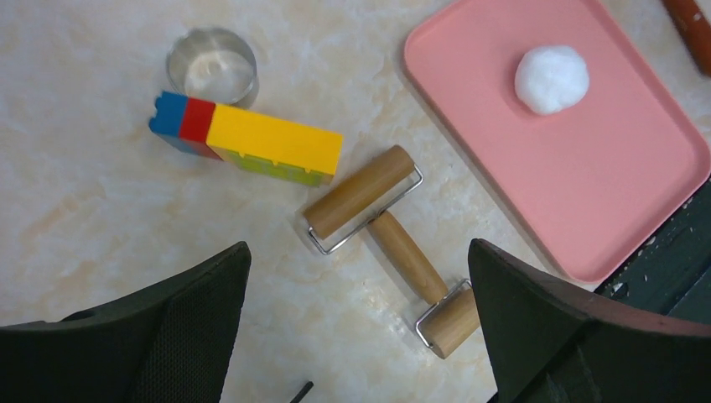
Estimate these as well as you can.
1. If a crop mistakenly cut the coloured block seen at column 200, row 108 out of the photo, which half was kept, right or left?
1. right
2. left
1. right
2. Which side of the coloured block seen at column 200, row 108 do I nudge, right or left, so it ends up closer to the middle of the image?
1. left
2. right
1. left
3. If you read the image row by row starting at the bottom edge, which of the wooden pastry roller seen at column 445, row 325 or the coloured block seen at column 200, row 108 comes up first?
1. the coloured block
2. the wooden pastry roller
2. the wooden pastry roller
